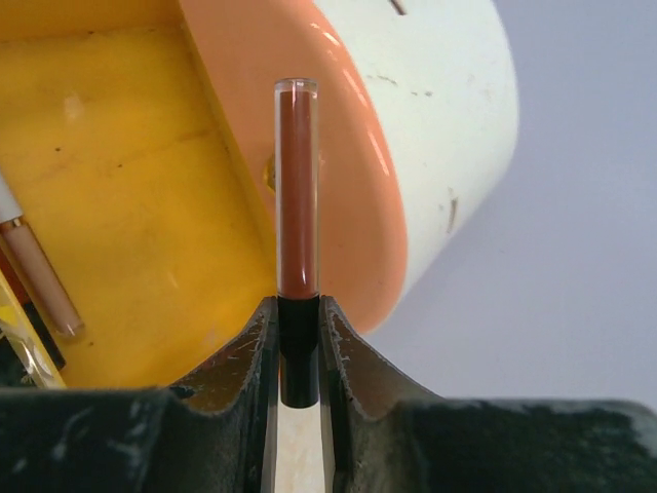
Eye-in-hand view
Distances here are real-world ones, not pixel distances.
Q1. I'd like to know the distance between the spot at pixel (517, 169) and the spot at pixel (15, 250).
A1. 38.2cm

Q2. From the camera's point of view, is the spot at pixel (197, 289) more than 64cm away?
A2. no

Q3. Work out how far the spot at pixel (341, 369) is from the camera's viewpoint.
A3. 9.0cm

